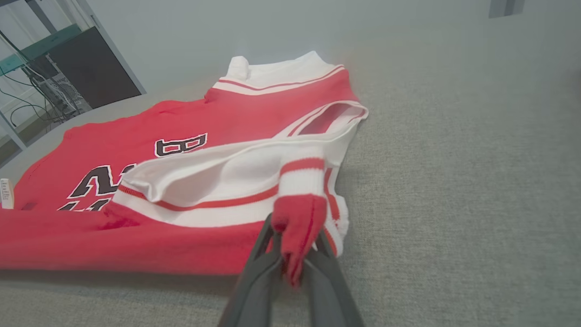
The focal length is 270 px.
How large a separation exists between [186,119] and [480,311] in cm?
29.4

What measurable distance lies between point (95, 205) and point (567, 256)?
0.321m

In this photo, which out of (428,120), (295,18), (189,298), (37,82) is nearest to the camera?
(189,298)

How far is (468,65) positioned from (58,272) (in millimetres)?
390

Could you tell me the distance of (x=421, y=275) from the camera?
4.94 inches

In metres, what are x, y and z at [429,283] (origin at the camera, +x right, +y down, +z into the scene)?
(0.065, 0.056, 0.122)

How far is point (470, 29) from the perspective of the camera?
0.293 meters

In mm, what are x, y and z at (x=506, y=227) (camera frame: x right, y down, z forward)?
(107, 32, 129)

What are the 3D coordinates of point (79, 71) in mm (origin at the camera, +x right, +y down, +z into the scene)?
(-838, -367, 1033)

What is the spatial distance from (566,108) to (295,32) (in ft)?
1.849

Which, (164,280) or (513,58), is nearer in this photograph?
(164,280)

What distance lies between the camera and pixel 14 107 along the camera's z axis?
1165mm

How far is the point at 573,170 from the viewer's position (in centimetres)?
13.9

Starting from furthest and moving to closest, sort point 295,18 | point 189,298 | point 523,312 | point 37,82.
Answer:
point 37,82, point 295,18, point 189,298, point 523,312

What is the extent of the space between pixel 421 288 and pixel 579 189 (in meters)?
0.099

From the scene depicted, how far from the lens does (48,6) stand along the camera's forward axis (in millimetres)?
1066

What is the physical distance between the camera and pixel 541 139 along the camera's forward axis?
6.21 inches

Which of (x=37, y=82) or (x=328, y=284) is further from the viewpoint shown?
(x=37, y=82)

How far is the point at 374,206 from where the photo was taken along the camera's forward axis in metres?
0.157

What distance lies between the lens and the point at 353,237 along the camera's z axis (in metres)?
0.148

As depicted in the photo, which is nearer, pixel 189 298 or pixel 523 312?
pixel 523 312

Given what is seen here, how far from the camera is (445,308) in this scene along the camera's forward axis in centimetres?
11.4

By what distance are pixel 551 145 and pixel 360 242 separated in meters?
0.128
